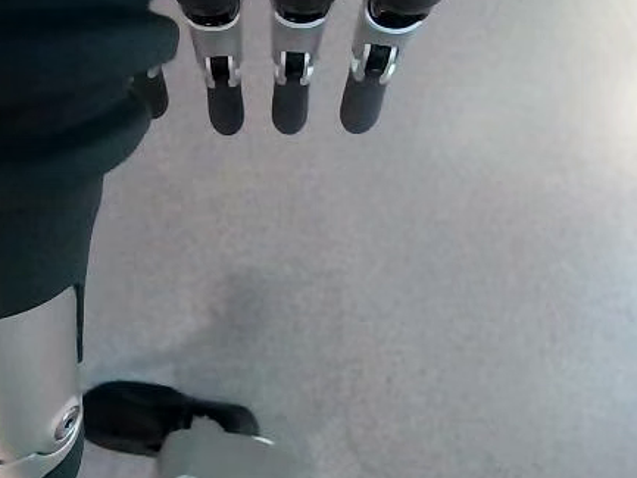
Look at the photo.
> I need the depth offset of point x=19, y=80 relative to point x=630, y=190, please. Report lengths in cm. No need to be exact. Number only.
-66
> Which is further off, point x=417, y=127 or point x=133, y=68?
point x=417, y=127
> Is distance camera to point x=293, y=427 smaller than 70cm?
yes
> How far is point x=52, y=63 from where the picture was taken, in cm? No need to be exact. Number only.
6
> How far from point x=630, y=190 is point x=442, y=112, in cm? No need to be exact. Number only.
27
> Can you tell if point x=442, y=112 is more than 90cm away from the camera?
no
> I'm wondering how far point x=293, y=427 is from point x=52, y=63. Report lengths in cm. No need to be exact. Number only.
54
